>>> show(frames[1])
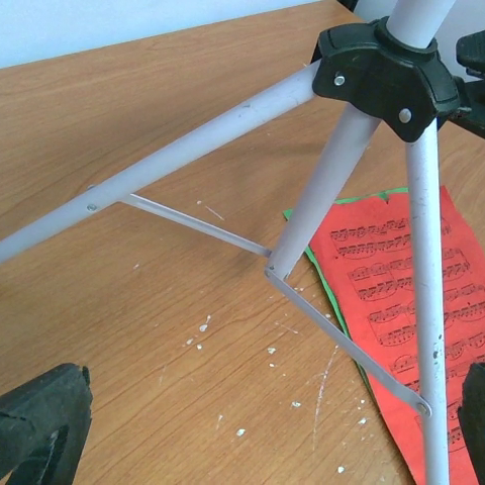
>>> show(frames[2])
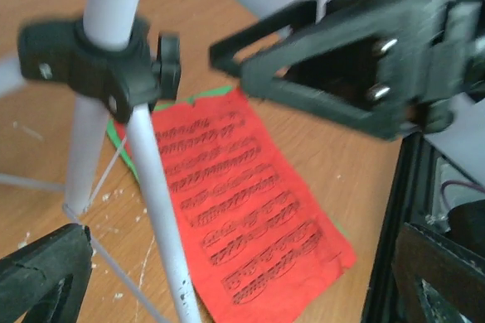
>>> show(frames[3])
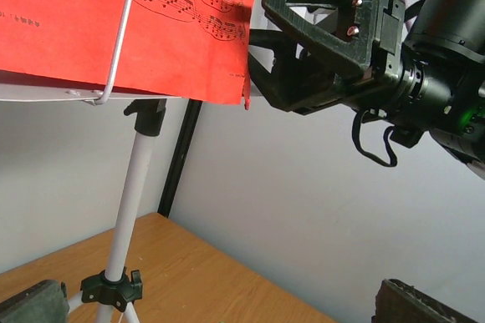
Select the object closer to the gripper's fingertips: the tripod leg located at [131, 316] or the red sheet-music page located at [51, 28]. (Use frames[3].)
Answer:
the red sheet-music page
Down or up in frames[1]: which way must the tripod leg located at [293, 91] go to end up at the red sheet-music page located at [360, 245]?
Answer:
down
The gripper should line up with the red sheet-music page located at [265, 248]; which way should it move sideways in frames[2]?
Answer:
right
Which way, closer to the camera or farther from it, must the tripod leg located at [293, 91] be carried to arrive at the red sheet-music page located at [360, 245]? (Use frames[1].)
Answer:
farther
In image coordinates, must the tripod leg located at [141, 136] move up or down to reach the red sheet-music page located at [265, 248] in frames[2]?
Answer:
down
